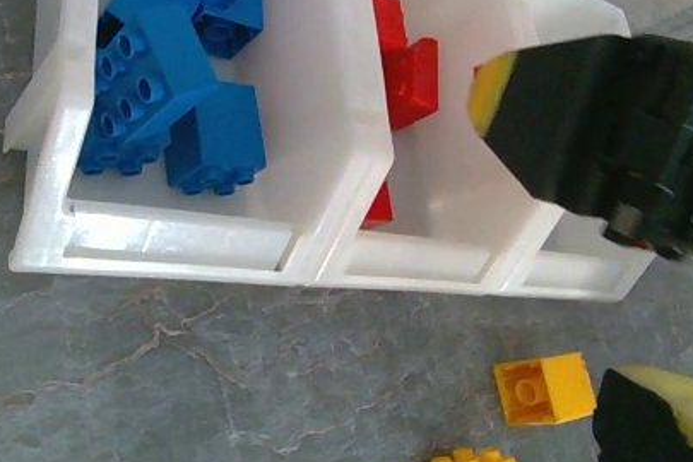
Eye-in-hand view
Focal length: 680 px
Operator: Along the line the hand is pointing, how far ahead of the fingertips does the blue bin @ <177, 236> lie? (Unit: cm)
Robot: Moving straight along its axis, the tool tip reaches the level of the blue bin @ <177, 236> after 13.4 centimeters.
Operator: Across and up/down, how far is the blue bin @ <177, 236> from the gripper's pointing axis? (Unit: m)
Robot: To center the blue bin @ <177, 236> on the tool axis, the gripper moves 0.031 meters left and 0.059 meters down.
